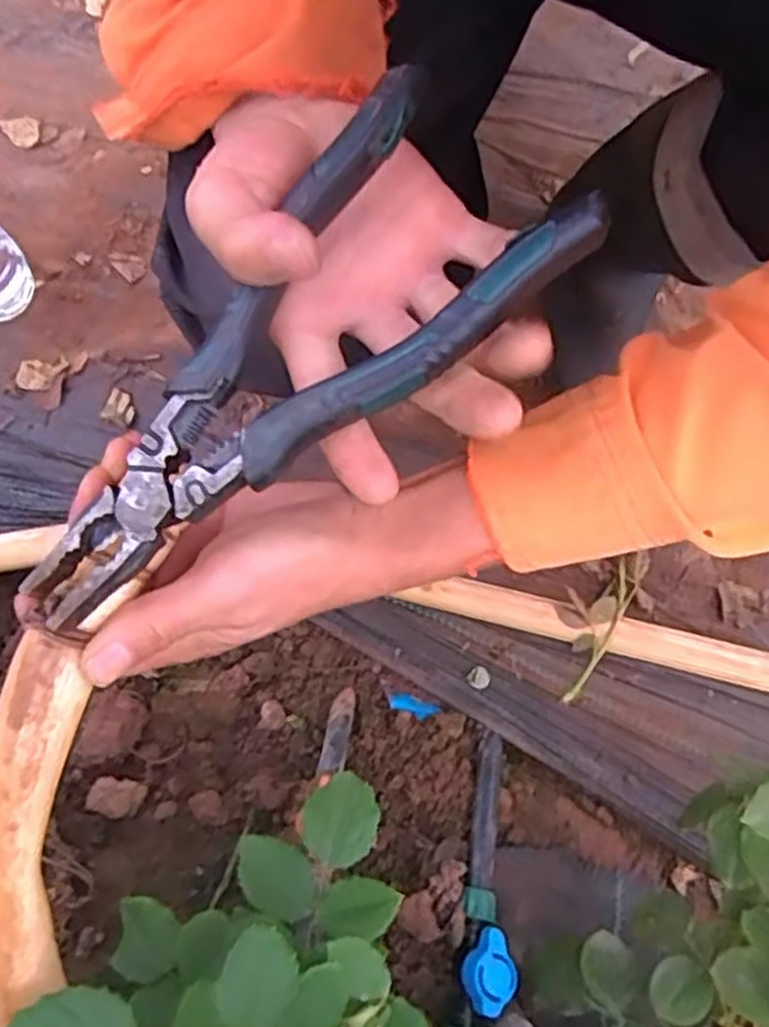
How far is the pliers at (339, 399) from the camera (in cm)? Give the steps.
Edge pixels: (411, 115), (19, 590)
Real span across the line of sight ≈ 20.5 cm
Apparent span = sqrt((411 - 19)^2 + (590 - 115)^2) = 616 px
Focal length ≈ 780 px
Depth = focal length * real span / apparent span = 780 * 20.5 / 616 = 26.0 cm
